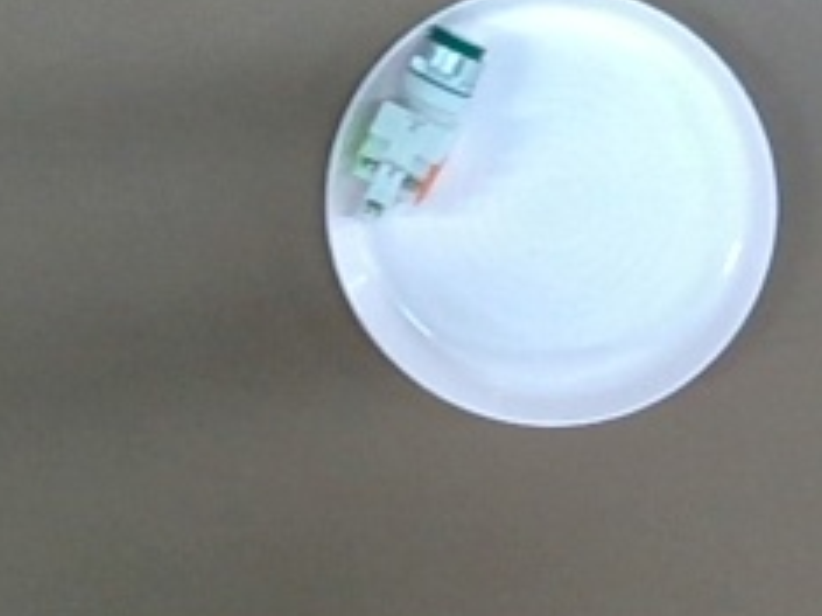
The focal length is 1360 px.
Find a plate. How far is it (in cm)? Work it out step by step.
Position in the image: (578, 264)
Opposite edges: (327, 204), (774, 204)
Size in the image = 774 − 327 = 447 px
Physical size ≈ 18.4 cm
Depth = focal length × physical size / size in the image = 1360 × 18.4 / 447 = 56.0 cm
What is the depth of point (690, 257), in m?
0.573
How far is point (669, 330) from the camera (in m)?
0.576
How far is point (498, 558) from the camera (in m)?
0.594
